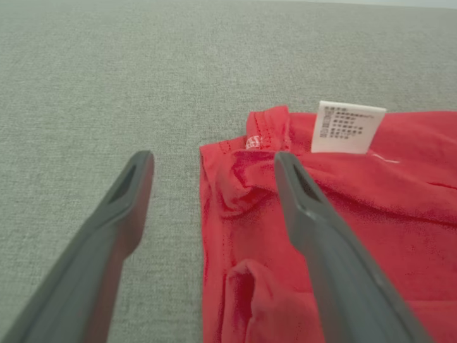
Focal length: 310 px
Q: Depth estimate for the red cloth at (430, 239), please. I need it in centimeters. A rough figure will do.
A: Approximately 15 cm.
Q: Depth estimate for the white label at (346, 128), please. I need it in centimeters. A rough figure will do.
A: Approximately 14 cm.
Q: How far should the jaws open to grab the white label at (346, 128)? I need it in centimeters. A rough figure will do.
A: Approximately 3 cm.
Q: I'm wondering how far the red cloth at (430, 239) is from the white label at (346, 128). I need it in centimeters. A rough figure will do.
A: Approximately 7 cm.
